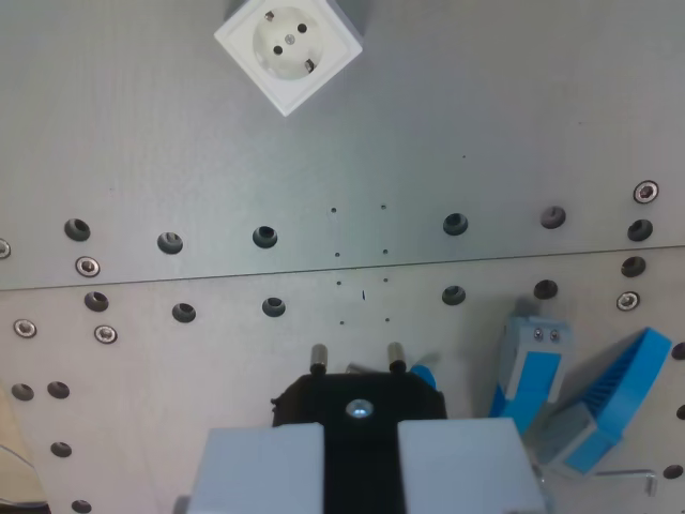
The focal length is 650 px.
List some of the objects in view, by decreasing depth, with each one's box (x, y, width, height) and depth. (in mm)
blue round plastic part: [410, 364, 27, 26], 526 mm
white power socket: [215, 0, 147, 116], 379 mm

